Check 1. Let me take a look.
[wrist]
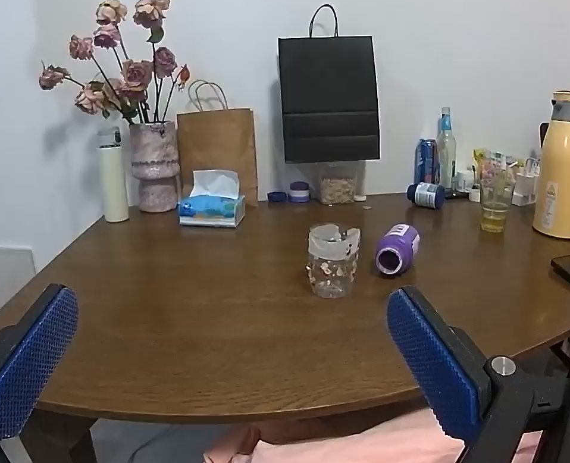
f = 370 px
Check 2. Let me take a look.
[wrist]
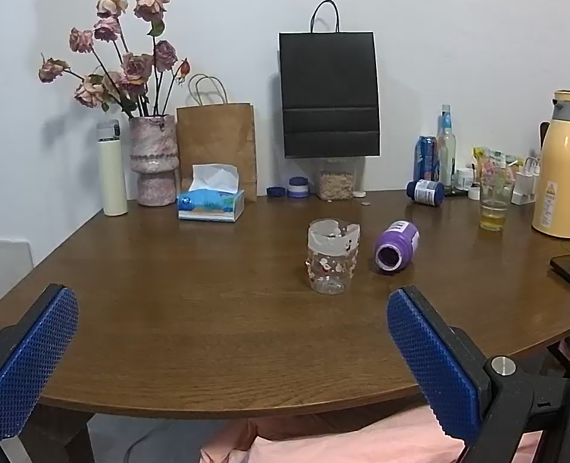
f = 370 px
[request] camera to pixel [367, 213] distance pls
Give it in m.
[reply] 0.885
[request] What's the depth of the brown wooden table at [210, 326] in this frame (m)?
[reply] 0.429
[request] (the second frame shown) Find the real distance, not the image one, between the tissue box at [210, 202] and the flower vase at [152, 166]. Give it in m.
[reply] 0.218
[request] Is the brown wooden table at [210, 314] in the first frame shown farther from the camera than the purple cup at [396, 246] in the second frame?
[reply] no
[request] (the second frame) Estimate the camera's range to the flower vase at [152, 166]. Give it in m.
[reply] 0.886
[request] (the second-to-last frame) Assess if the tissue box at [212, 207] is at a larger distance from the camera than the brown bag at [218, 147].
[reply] no
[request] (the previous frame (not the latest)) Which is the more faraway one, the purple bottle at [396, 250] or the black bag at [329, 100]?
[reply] black bag
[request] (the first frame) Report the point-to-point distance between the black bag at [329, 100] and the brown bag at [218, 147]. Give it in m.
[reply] 0.323
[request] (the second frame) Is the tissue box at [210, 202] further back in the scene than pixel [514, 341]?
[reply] yes
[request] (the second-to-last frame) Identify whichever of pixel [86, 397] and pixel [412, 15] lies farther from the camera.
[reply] pixel [412, 15]
